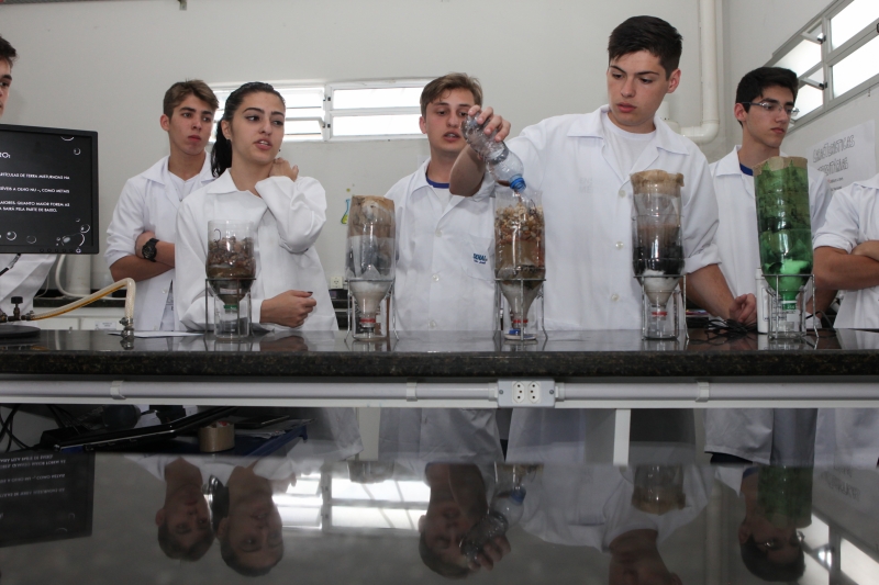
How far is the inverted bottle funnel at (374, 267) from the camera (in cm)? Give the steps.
Endpoints: (370, 195), (370, 340)
Actual span ≈ 27.4 cm
Span in pixels = 340 - 195 = 145 px
Focal length ≈ 680 px
Distance from the camera = focal length × actual span / span in pixels = 680 × 27.4 / 145 = 128.5 cm
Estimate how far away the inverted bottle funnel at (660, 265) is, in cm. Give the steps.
Endpoints: (656, 169), (659, 340)
Actual span ≈ 30.1 cm
Span in pixels = √((659 - 656)² + (340 - 169)²) = 171 px
Distance from the camera = focal length × actual span / span in pixels = 680 × 30.1 / 171 = 119.7 cm
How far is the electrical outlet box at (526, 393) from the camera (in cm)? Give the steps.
Endpoints: (498, 394), (555, 393)
Actual span ≈ 8.1 cm
Span in pixels = √((555 - 498)² + (394 - 393)²) = 57 px
Distance from the camera = focal length × actual span / span in pixels = 680 × 8.1 / 57 = 96.6 cm
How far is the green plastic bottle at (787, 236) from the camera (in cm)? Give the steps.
Endpoints: (778, 155), (787, 299)
Actual span ≈ 24.6 cm
Span in pixels = √((787 - 778)² + (299 - 155)²) = 144 px
Distance from the camera = focal length × actual span / span in pixels = 680 × 24.6 / 144 = 116.2 cm
